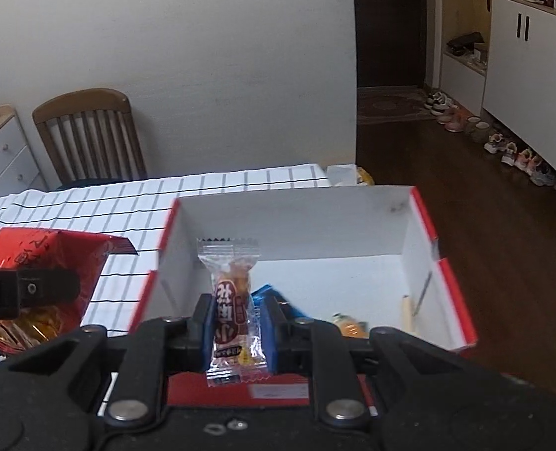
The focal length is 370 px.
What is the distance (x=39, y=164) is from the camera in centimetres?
115.3

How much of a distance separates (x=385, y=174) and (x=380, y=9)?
1337 millimetres

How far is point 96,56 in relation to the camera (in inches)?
37.95

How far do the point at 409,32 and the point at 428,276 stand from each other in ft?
8.58

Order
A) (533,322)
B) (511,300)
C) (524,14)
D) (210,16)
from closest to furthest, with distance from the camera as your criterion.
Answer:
(210,16) < (533,322) < (511,300) < (524,14)

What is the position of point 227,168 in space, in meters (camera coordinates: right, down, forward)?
(-0.178, -0.202, 1.281)

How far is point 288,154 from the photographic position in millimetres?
1275

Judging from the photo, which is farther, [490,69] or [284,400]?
[490,69]

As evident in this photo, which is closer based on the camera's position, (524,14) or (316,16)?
(316,16)

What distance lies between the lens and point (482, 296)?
3.844 ft

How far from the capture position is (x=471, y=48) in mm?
2063

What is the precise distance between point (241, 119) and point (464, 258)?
0.99 meters

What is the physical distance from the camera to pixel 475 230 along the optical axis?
1.43m

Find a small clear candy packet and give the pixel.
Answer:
(231, 312)

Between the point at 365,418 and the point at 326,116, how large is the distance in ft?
3.99

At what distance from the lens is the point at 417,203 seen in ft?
1.14

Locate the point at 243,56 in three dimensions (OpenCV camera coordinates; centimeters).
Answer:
(-9.6, -51.5, 104.0)

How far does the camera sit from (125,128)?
101.6 cm
